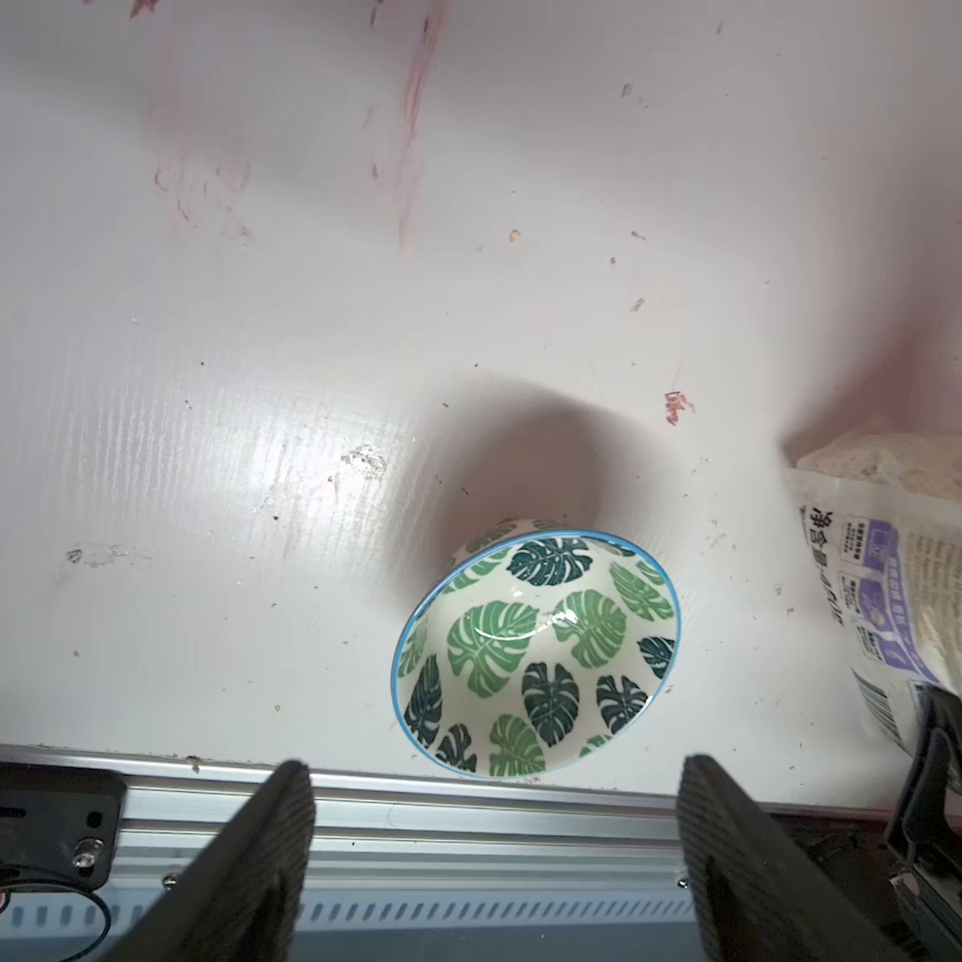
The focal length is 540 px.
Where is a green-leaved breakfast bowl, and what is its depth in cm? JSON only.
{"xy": [536, 649], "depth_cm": 27.1}
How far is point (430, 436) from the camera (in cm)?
22.6
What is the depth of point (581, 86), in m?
0.19
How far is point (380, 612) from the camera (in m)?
0.26
